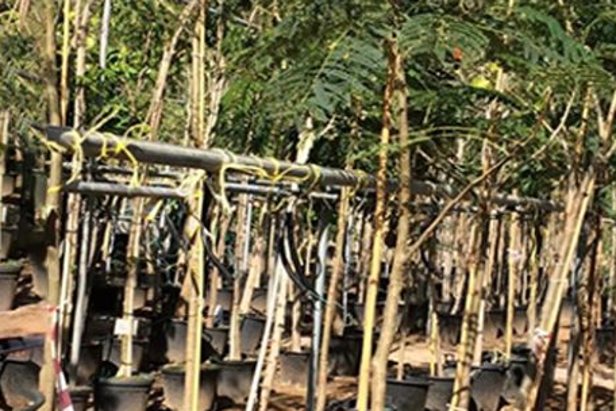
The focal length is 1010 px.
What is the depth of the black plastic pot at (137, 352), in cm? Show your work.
Edges: (103, 348), (146, 348)
Real span ~ 35.6 cm
Span in pixels = 146 - 103 = 43 px
Depth = focal length * real span / span in pixels = 1010 * 35.6 / 43 = 836.2 cm
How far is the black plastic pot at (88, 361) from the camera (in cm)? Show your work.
Edges: (95, 342), (80, 385)
Real span ~ 36.7 cm
Span in pixels = sqrt((95 - 80)**2 + (385 - 342)**2) = 46 px
Depth = focal length * real span / span in pixels = 1010 * 36.7 / 46 = 805.8 cm
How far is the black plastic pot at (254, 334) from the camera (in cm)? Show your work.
Edges: (256, 313), (247, 355)
Real span ~ 43.2 cm
Span in pixels = sqrt((256 - 247)**2 + (355 - 313)**2) = 43 px
Depth = focal length * real span / span in pixels = 1010 * 43.2 / 43 = 1014.7 cm
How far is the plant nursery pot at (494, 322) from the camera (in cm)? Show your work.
Edges: (494, 309), (494, 338)
Real span ~ 38.6 cm
Span in pixels = 338 - 309 = 29 px
Depth = focal length * real span / span in pixels = 1010 * 38.6 / 29 = 1344.3 cm
